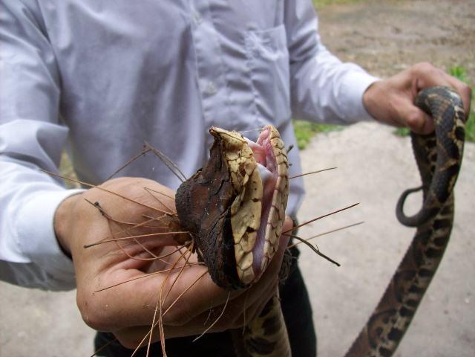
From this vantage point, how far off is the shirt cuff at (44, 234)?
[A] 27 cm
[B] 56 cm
B
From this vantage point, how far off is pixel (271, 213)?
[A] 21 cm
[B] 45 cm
B
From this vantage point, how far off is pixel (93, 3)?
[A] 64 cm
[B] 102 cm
A
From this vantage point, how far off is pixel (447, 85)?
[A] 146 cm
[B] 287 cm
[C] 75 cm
C
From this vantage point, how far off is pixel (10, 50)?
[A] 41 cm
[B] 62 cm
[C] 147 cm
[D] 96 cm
B
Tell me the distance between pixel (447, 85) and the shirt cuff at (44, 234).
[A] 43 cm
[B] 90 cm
A
